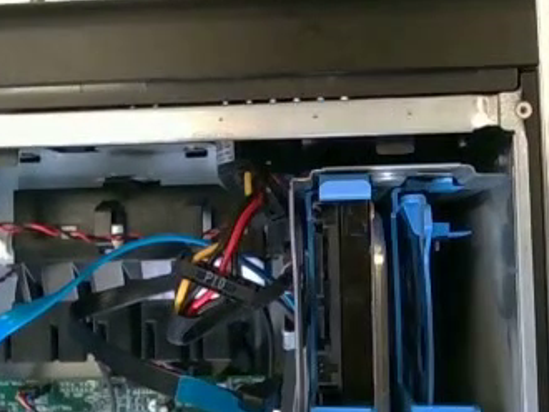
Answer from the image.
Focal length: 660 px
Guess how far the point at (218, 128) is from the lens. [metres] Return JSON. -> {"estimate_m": 0.199}
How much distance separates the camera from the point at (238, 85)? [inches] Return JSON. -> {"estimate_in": 7.9}
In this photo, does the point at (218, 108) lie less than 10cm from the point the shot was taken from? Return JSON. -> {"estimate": false}
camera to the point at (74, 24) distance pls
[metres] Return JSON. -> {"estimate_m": 0.207}
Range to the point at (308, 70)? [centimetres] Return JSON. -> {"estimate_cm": 19.8}
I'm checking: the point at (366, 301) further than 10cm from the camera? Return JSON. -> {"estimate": true}
